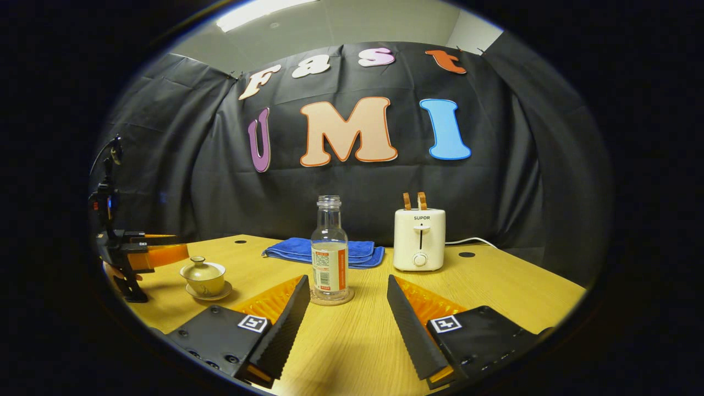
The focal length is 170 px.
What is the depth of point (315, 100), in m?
0.651
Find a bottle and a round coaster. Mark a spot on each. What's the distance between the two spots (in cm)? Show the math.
Bottle: at (328, 238), depth ~ 25.9 cm
Round coaster: at (316, 300), depth ~ 25.5 cm
Gap in the image plane ~ 13.3 cm
Depth gap = 25.9 - 25.5 = 0.4 cm
Total distance = sqrt(gap in the image plane**2 + depth gap**2) = sqrt(13.3**2 + 0.4**2) = 13.3 cm
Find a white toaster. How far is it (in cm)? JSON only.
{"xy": [419, 224], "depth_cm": 36.7}
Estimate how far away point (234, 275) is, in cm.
31.3
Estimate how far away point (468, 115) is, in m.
0.503
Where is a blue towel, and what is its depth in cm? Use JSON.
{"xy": [292, 249], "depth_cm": 51.8}
